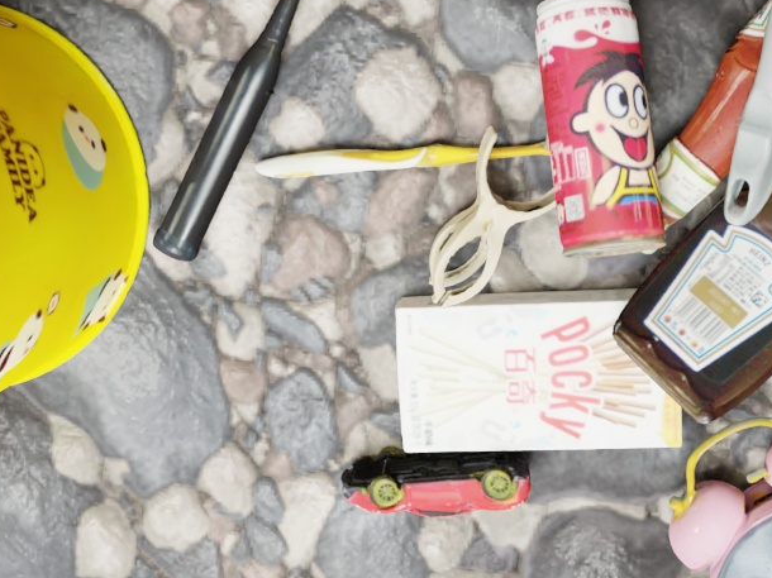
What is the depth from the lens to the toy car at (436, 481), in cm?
64.9
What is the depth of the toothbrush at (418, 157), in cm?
64.0
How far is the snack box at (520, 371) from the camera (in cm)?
64.9
